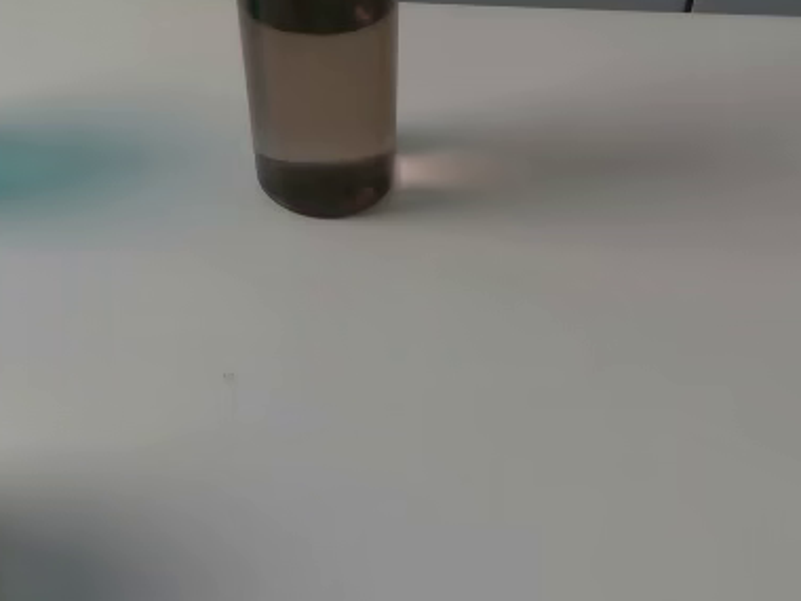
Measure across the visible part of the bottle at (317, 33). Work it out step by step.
True size ~ 5.9 cm
Edges: (241, 33), (395, 33)
Size in the image = 395 - 241 = 154 px
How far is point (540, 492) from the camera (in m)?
0.449
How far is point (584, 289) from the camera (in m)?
0.521
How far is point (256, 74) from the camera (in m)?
0.508
